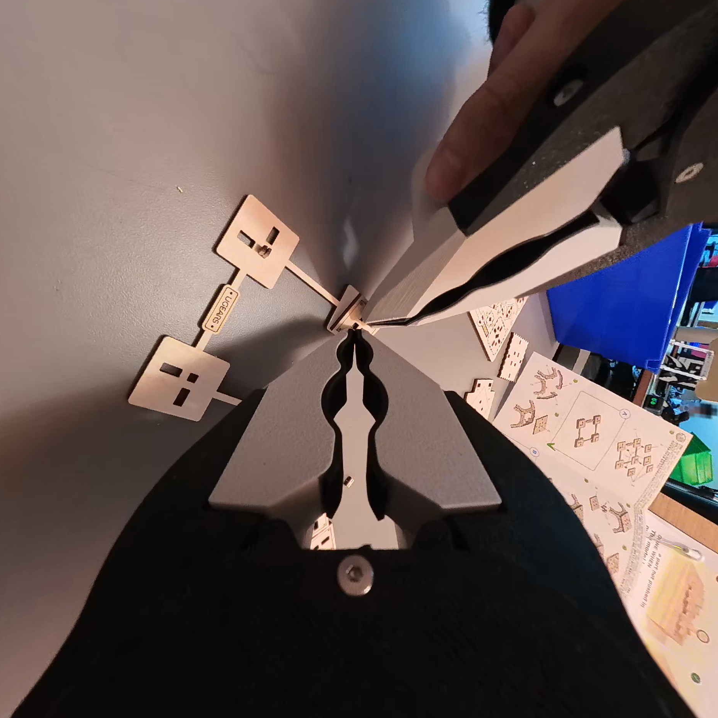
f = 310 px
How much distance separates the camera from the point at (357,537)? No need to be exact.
8 in

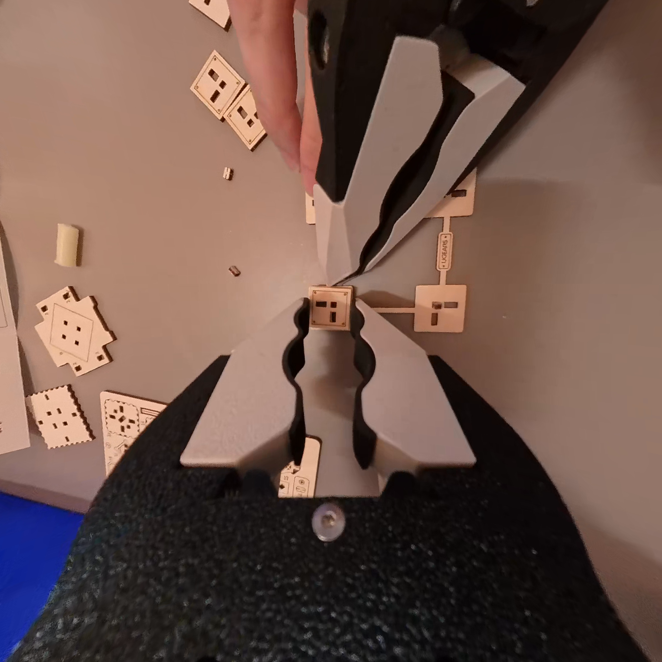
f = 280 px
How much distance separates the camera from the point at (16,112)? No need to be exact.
7 in

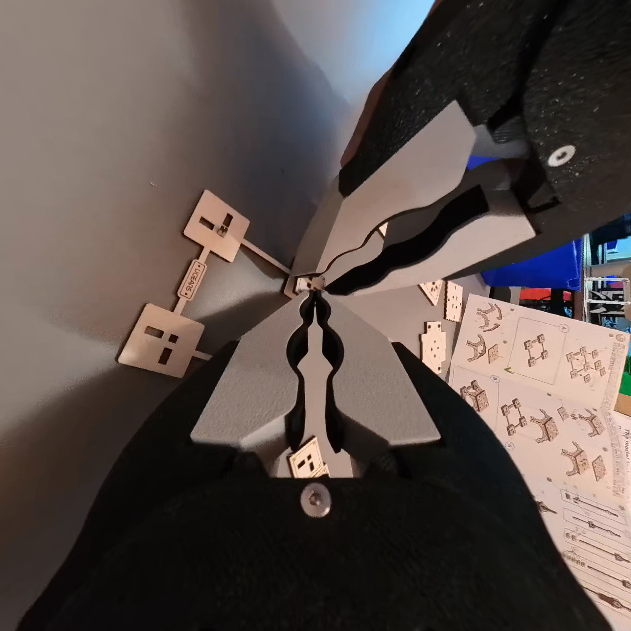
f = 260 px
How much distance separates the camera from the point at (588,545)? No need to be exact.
9 in

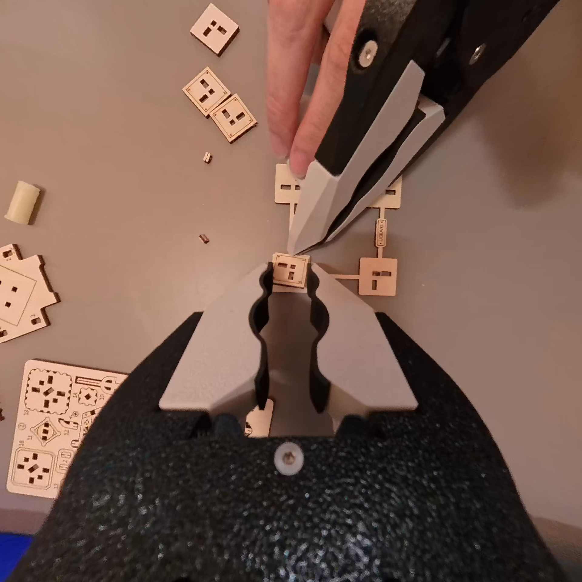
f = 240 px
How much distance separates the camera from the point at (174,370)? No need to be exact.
3 in

